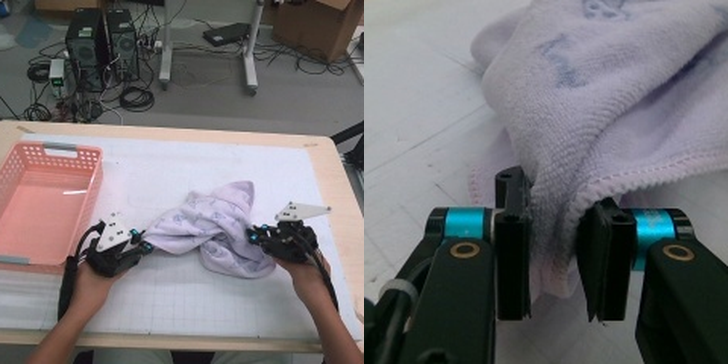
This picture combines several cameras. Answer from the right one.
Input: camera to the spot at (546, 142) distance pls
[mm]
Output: 93 mm
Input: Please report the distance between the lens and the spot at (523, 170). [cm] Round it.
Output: 10 cm
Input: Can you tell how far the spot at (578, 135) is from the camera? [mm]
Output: 90 mm
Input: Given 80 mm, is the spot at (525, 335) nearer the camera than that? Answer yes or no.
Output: no
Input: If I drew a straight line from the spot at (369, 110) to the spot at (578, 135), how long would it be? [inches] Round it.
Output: 7 in
